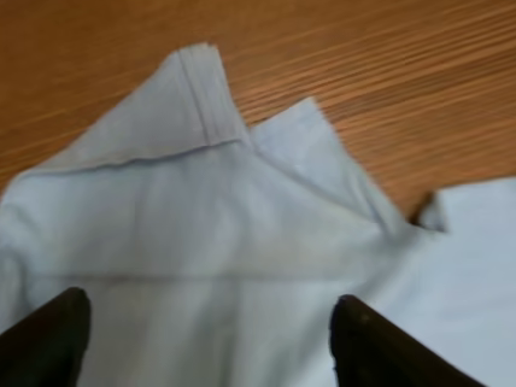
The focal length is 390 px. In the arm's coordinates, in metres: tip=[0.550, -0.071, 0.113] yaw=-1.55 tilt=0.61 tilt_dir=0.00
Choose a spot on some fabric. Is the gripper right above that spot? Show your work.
Fabric: pixel (216, 223)
Going straight down, the gripper lands at: (208, 265)
Gap right in the image ≈ 0.003 m
Gap up in the image ≈ 0.023 m
Image right, in the arm's axes = (cos(yaw), sin(yaw)) = (cos(-1.55), sin(-1.55)) = (0.021, -1.000)
Image up, in the arm's axes = (-sin(yaw), cos(yaw)) = (1.000, 0.021)
Move = gap right × image right + gap up × image up = 0.003 × (0.021, -1.000) + 0.023 × (1.000, 0.021) = (0.023, -0.003) m
New position = tip + move = (0.550, -0.071) + (0.023, -0.003) = (0.573, -0.074) m
Distance to move = √(0.023² + (-0.003)²) = 0.023 m
Lined up (within 0.02 m)? 0.023 ≥ 0.02, so no
